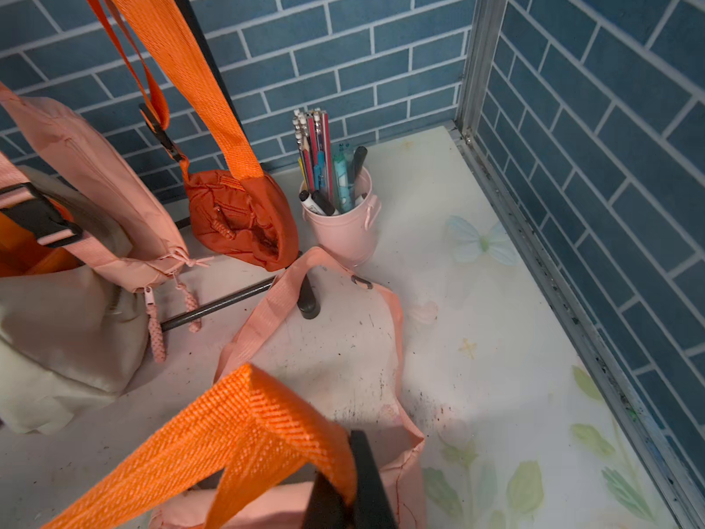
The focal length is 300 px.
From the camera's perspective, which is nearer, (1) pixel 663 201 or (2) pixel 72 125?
(1) pixel 663 201

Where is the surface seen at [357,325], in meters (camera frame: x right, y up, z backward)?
(0.006, -0.080, -0.415)

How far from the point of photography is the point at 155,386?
401 mm

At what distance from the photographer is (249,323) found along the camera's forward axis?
1.226ft

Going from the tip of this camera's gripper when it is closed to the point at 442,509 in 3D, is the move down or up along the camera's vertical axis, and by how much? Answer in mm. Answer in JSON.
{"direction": "down", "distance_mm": 186}

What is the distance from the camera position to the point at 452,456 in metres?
0.329

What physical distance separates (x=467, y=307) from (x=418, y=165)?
0.267 m

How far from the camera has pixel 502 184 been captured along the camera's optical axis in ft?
1.770

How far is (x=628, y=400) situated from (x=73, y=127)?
0.718 metres

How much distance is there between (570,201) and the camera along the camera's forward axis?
1.432ft

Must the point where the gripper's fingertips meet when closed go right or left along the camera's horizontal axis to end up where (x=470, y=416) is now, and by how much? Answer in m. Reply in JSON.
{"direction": "right", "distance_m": 0.141}

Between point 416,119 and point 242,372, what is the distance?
0.631m

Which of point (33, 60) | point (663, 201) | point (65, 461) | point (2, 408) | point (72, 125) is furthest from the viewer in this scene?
point (33, 60)

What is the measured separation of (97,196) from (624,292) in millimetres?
684

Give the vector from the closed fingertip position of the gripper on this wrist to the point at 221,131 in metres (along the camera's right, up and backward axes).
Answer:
(-0.116, 0.166, -0.176)

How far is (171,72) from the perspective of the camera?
0.792 ft

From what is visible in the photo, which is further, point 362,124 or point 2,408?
point 362,124

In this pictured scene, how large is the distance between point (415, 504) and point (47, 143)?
0.548 meters

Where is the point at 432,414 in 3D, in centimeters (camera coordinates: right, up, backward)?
(9.4, -16.6, -35.1)

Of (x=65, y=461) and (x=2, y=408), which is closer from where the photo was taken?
(x=2, y=408)

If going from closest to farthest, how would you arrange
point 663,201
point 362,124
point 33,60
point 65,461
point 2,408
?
point 2,408 < point 663,201 < point 65,461 < point 33,60 < point 362,124

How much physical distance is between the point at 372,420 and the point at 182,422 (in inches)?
11.84

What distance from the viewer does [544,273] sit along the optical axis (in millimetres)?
446

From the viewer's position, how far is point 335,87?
1.718 ft

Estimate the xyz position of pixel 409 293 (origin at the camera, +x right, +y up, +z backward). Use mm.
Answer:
(82, -40, -431)

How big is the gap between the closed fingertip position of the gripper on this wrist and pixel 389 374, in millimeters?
300

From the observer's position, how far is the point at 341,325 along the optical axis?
41.7 centimetres
